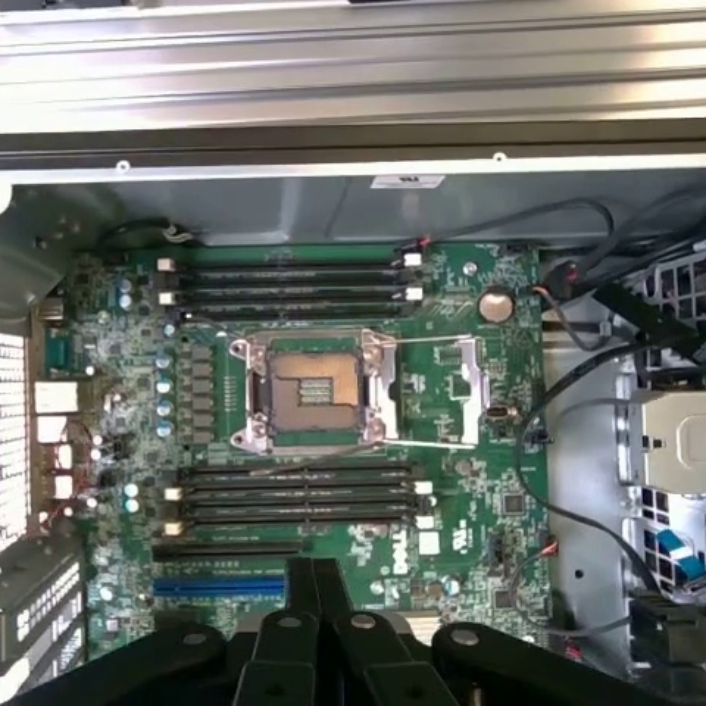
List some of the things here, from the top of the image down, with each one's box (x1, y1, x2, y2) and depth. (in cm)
- black cable: [416, 197, 615, 244], 27.4 cm
- black cable: [100, 216, 187, 240], 31.2 cm
- black cable: [538, 234, 665, 260], 35.2 cm
- green circuit board: [46, 244, 547, 657], 35.5 cm
- black cable: [513, 341, 659, 593], 30.3 cm
- black cable: [507, 547, 631, 638], 35.3 cm

